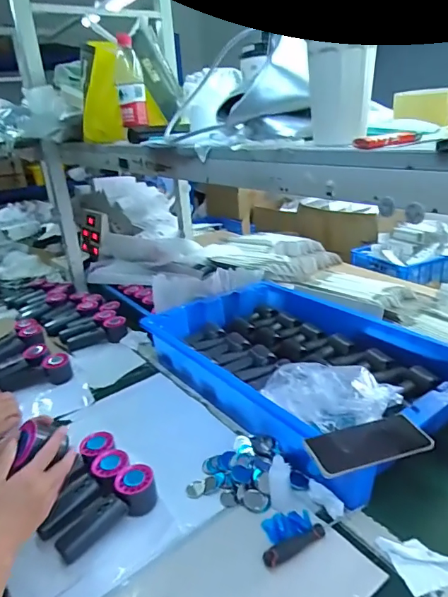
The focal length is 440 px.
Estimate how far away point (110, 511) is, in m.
0.622
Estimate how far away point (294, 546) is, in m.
0.575
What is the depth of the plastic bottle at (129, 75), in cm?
104.0
